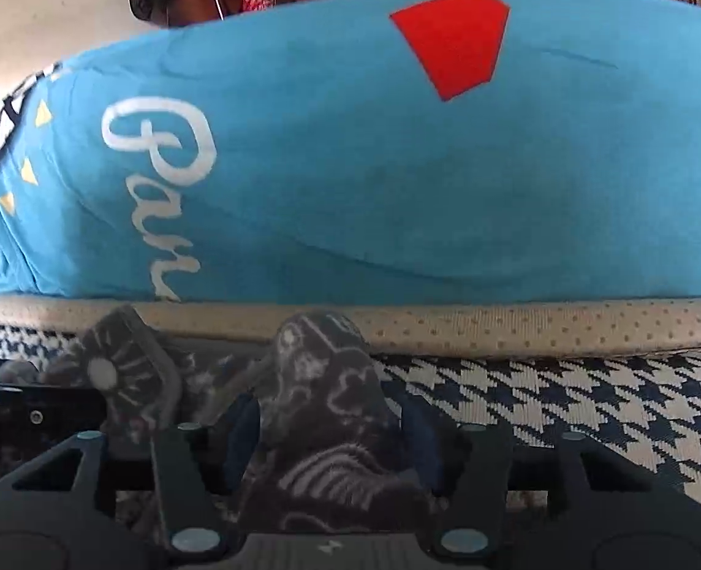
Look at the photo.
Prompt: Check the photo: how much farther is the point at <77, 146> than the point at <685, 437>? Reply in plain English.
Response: I'd say 10.8cm.

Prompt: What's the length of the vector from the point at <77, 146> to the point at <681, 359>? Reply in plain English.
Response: Approximately 38.1cm.

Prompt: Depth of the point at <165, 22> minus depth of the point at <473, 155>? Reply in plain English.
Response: The gap is 121.2cm.

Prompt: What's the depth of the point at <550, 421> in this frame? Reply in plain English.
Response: It's roughly 17.6cm from the lens.

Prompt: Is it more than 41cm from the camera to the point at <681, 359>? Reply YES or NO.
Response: NO

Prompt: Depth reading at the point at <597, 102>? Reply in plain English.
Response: It's 19.2cm away.

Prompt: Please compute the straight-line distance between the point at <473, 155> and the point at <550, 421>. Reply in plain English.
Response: About 13.0cm, straight-line.

